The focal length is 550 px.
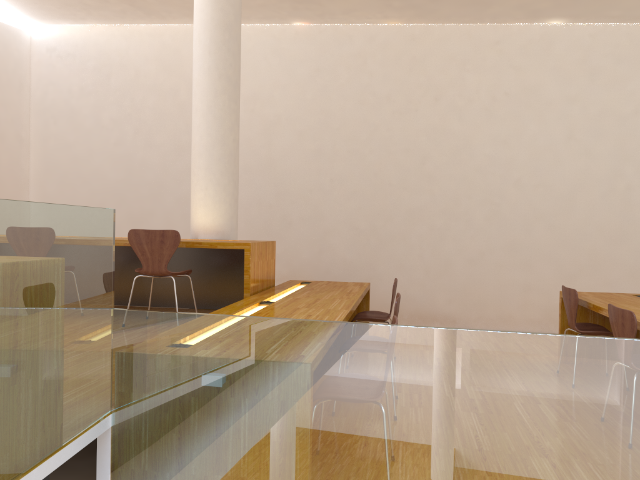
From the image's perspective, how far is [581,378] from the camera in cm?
171

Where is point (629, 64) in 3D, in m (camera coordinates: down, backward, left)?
(-1.88, -5.93, -3.31)

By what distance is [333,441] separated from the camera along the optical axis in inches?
74.4

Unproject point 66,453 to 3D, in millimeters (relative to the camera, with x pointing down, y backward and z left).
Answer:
(684, -1777, 812)

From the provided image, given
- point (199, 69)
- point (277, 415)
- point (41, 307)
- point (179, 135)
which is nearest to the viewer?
point (41, 307)

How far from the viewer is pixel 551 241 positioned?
608cm

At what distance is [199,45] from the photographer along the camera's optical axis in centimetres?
487

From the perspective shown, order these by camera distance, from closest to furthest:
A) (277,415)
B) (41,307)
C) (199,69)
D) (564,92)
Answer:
(41,307), (277,415), (199,69), (564,92)

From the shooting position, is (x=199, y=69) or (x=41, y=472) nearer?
(x=41, y=472)

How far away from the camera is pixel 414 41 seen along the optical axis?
6279mm

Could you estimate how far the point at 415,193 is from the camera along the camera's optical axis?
6298 millimetres

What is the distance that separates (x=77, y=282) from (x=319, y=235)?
15.5ft

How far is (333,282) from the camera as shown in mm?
5065

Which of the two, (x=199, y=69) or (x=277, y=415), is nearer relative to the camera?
(x=277, y=415)

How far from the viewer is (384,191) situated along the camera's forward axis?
636 cm

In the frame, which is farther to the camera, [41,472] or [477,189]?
[477,189]

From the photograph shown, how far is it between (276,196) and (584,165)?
3441 millimetres

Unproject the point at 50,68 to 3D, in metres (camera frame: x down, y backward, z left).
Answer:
(-2.16, -6.98, 3.39)

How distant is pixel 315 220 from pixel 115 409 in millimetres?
4541

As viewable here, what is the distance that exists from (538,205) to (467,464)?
4.85 meters

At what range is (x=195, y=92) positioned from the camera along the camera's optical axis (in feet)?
16.1

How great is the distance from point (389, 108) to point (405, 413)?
4.98 metres

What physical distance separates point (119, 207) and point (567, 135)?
17.4ft
